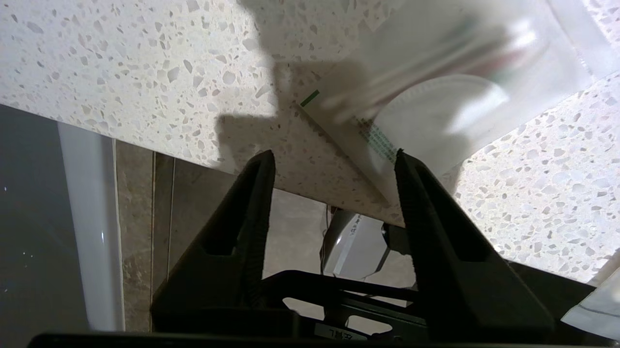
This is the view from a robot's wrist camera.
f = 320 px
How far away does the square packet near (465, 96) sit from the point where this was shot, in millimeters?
128 mm
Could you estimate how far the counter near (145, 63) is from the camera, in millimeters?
143 mm
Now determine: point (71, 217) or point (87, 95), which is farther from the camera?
point (71, 217)
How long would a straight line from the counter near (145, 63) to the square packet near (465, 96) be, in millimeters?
141 mm
